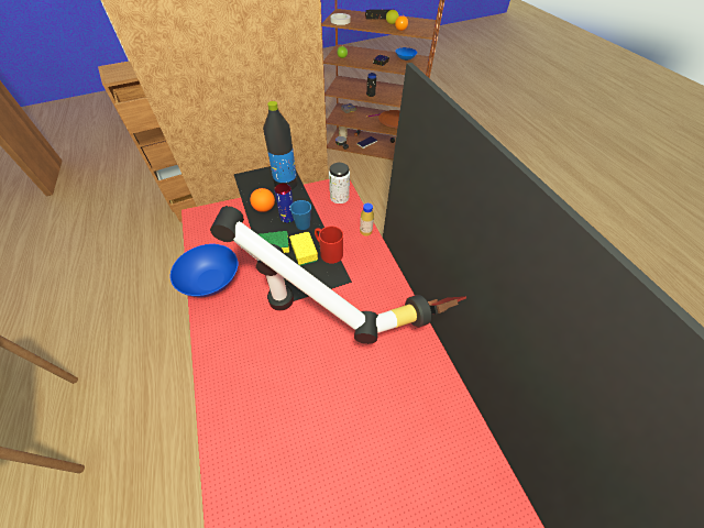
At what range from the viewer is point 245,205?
1.205m

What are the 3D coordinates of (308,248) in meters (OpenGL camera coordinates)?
(-0.135, 0.049, -1.034)

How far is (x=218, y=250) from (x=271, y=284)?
0.271 m

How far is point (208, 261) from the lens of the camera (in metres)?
1.026

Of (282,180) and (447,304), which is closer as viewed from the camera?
(447,304)

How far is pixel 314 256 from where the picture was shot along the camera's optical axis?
1.031 meters

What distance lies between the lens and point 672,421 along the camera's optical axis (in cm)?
56.8

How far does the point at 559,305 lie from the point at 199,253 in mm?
969

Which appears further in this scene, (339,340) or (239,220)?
(339,340)

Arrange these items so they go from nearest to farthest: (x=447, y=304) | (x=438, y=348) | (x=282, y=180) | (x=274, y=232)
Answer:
(x=447, y=304), (x=438, y=348), (x=274, y=232), (x=282, y=180)

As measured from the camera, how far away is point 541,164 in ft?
8.170

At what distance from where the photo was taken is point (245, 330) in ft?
2.966

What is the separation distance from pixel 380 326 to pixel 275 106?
0.750 meters

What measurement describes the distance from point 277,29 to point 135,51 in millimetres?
461

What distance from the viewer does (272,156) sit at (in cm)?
114.6

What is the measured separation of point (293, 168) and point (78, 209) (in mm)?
1748

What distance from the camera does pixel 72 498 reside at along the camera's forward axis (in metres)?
1.195

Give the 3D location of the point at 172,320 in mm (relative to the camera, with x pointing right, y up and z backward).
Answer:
(-882, -278, -1636)

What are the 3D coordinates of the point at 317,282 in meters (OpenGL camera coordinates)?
(-0.077, -0.041, -0.746)

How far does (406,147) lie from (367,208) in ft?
1.133

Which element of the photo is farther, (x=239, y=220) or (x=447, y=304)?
(x=447, y=304)

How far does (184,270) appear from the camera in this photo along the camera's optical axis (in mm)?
987

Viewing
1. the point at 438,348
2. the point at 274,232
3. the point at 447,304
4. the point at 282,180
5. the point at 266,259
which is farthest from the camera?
the point at 282,180
